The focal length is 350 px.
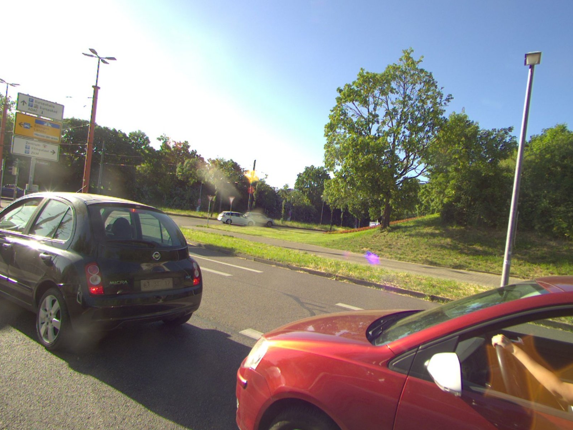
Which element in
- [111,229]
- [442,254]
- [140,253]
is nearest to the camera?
[140,253]

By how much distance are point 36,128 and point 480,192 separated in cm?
2521

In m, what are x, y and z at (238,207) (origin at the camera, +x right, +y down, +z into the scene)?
(-10.74, -1.67, 79.94)

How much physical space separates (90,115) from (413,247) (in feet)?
89.5

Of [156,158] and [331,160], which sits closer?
[331,160]

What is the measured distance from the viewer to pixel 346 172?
20639 mm

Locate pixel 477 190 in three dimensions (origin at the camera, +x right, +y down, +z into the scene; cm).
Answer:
(1058, -128, 1932)

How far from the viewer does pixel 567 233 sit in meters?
16.6

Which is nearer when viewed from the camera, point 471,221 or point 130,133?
point 471,221

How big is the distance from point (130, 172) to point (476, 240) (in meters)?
60.7

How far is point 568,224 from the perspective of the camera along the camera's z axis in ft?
53.6

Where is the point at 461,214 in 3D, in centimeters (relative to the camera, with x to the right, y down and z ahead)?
(1043, -1, 2078)

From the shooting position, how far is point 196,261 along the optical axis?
14.9 feet

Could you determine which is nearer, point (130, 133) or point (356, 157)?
point (356, 157)

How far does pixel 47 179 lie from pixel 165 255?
75443mm

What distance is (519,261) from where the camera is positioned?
15481 millimetres

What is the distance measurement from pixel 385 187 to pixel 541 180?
323 inches

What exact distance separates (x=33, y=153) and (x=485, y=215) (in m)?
25.6

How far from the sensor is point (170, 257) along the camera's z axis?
13.3 feet

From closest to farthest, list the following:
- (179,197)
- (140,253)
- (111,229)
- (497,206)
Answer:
(140,253), (111,229), (497,206), (179,197)

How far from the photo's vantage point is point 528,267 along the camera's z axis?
48.9 ft

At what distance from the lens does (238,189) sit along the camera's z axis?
76603 mm

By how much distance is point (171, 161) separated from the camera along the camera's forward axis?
3170 inches
